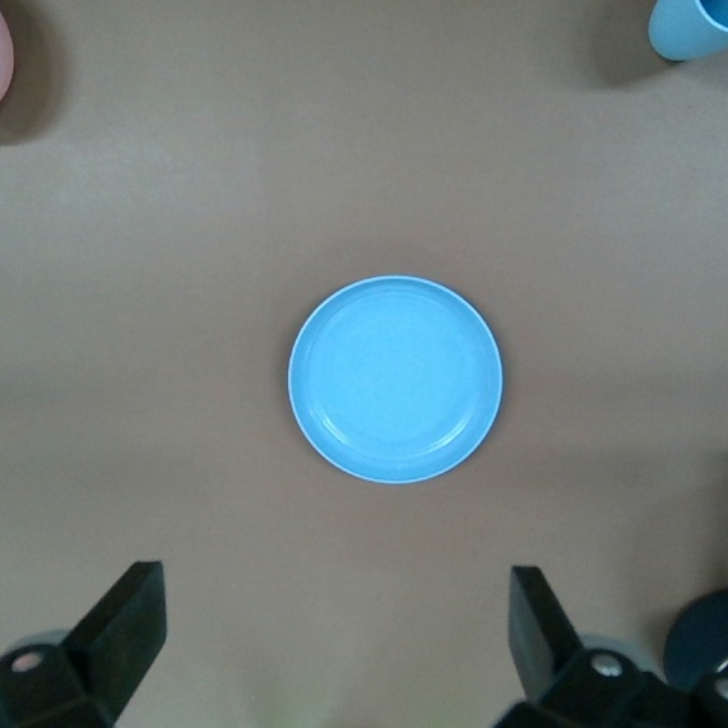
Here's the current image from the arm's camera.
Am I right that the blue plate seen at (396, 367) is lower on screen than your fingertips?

no

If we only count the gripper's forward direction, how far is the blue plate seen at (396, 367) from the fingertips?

around 40.2 centimeters

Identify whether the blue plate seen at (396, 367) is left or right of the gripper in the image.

right

